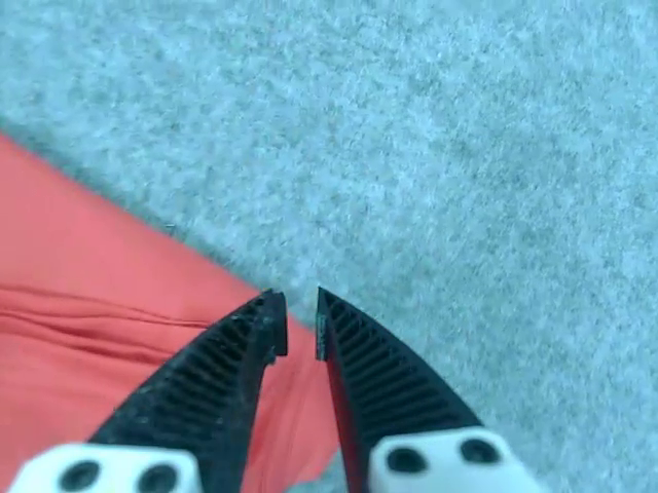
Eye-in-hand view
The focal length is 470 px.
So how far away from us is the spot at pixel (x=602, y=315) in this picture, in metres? 0.220
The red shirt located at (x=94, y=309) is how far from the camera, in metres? 0.174
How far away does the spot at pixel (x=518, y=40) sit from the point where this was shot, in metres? 0.203
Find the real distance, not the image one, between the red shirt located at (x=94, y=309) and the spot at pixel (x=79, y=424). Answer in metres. 0.043
